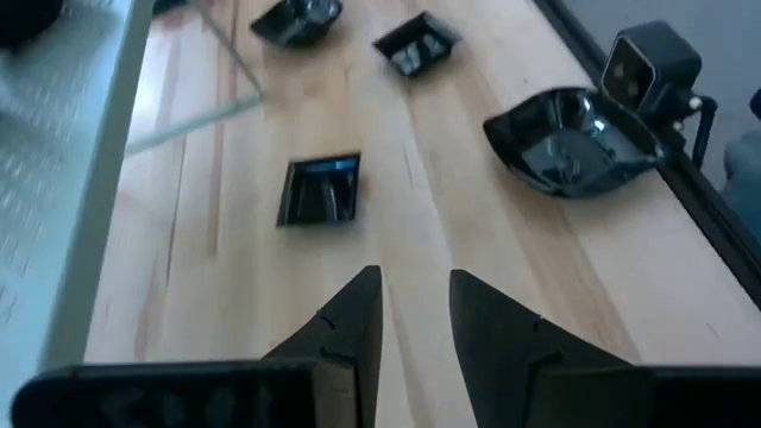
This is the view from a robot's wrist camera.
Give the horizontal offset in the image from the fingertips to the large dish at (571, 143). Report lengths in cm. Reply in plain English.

11.3 cm to the right, approximately.

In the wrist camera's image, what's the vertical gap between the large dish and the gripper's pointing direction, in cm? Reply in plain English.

1.5 cm up in the wrist view.

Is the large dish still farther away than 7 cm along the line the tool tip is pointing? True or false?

True.

